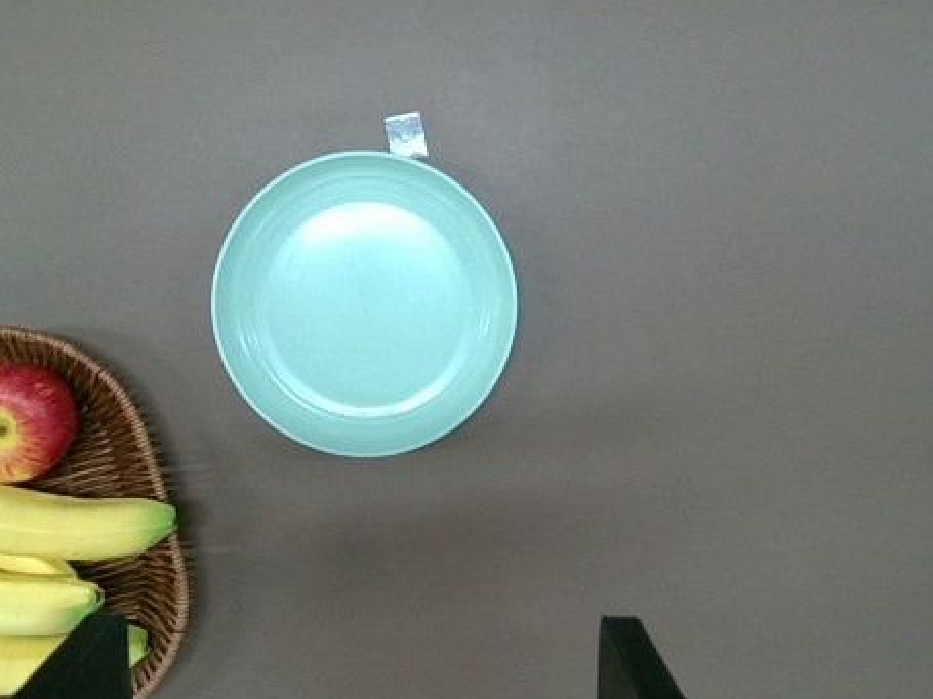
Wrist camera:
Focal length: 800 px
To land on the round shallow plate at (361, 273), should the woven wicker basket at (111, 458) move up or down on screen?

up

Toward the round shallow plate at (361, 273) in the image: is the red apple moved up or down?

up

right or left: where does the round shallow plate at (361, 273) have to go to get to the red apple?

left

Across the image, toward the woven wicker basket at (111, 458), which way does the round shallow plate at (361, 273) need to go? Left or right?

left

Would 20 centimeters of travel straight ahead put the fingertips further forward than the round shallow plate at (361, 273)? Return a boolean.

false

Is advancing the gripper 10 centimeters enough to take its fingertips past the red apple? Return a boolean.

false

